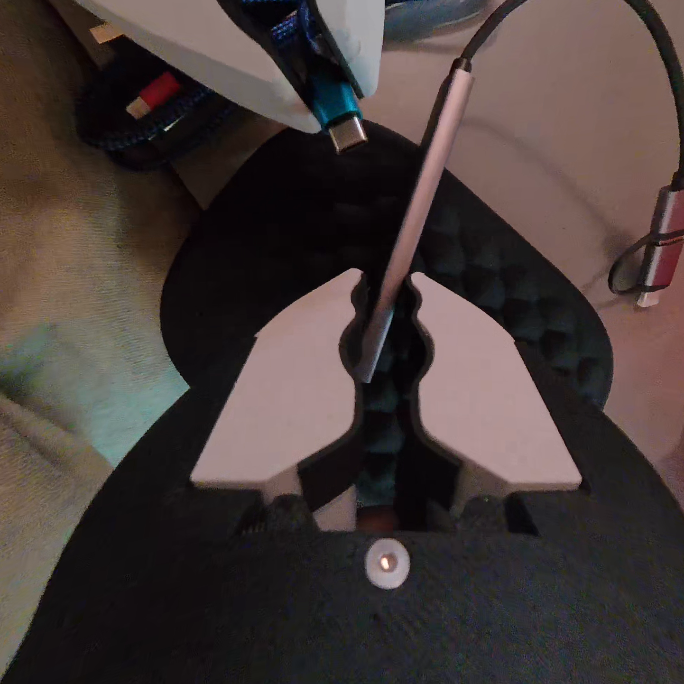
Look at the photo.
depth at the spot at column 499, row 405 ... 8 cm
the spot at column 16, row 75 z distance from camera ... 12 cm
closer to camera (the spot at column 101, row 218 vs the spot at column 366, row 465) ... The spot at column 101, row 218
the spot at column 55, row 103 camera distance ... 13 cm
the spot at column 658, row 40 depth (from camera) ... 12 cm
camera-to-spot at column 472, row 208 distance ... 14 cm
